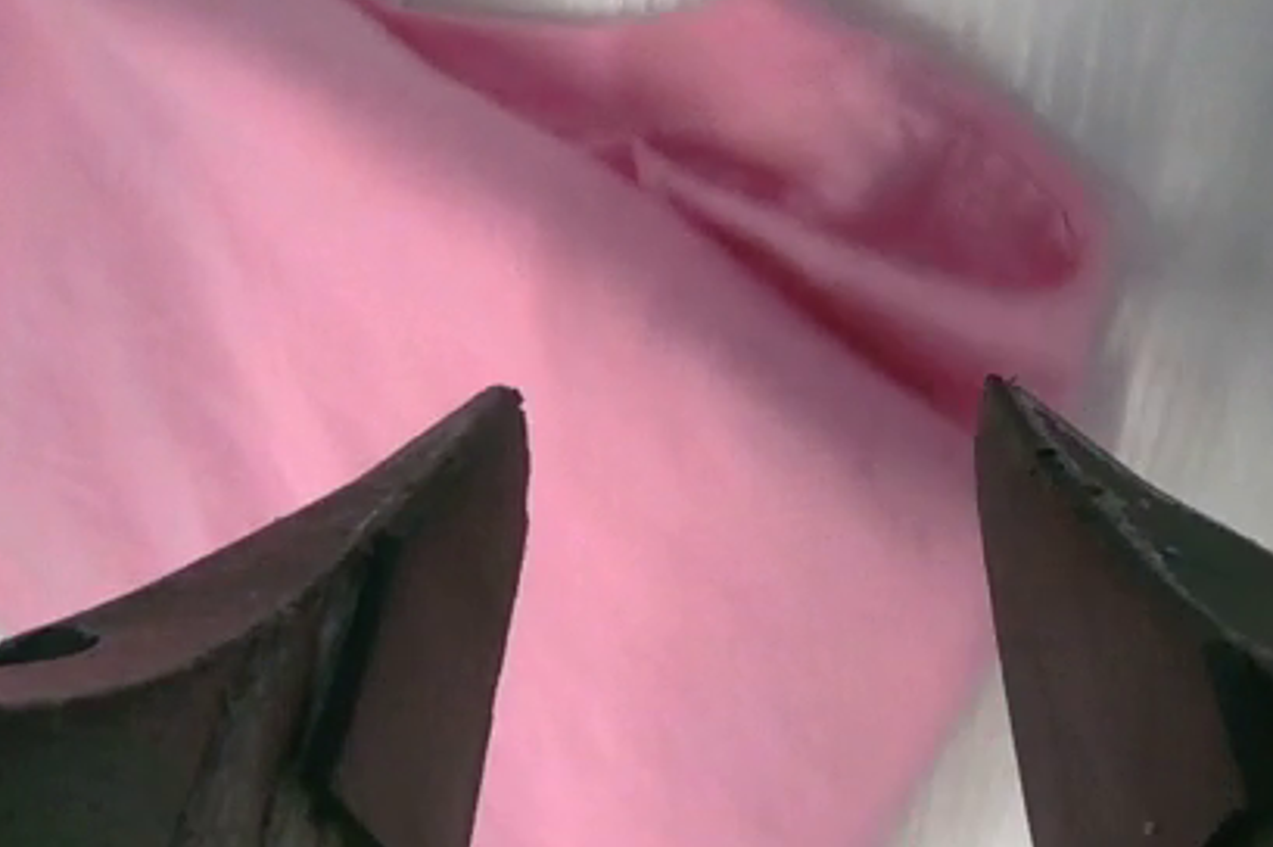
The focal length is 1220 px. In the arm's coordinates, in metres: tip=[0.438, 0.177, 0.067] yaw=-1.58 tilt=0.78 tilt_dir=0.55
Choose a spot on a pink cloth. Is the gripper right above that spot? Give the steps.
Pink cloth: at (241, 213)
Spot straight below the gripper: (863, 339)
Gap right in the picture ≈ -0.112 m
Gap up in the picture ≈ 0.010 m
Picture right, in the arm's axes = (cos(yaw), sin(yaw)) = (cos(-1.58), sin(-1.58)) = (-0.009, -1.000)
Picture up, in the arm's axes = (-sin(yaw), cos(yaw)) = (1.000, -0.009)
Move = gap right · picture right + gap up · picture up = -0.112 · (-0.009, -1.000) + 0.010 · (1.000, -0.009) = (0.011, 0.112) m
Goal = tip + move = (0.438, 0.177) + (0.011, 0.112) = (0.449, 0.289) m
Distance to move = √(0.011² + 0.112²) = 0.113 m
Lined up (within 0.02 m)? 0.113 ≥ 0.02, so no
